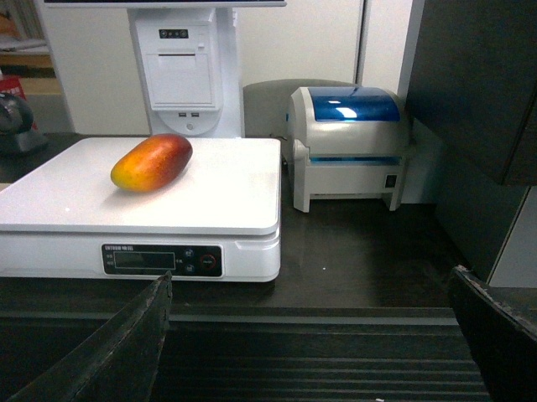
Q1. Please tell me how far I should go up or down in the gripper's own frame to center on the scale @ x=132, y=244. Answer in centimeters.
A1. 14.4 cm down

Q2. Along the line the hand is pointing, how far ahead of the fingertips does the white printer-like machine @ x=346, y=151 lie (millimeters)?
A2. 392 mm

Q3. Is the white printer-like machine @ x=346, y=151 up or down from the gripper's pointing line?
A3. Down

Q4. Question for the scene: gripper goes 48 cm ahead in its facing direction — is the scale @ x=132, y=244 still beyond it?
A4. No

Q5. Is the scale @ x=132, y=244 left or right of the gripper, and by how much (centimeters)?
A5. 16.3 cm to the left

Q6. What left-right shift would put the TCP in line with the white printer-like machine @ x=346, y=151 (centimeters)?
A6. 9.0 cm to the right

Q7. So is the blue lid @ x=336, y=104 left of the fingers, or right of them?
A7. Right

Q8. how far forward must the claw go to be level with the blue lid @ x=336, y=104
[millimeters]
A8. 432 mm

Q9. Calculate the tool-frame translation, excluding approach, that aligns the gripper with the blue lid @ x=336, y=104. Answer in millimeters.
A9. 77 mm to the right, 45 mm down

